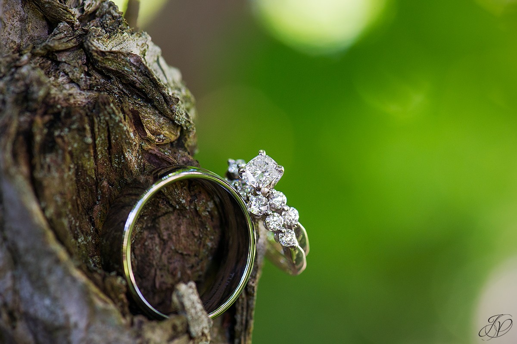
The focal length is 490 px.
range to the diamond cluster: 7.5 centimetres
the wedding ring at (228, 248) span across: 2.1 centimetres
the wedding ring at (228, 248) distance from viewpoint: 7.5 centimetres
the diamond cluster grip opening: 0.7 centimetres
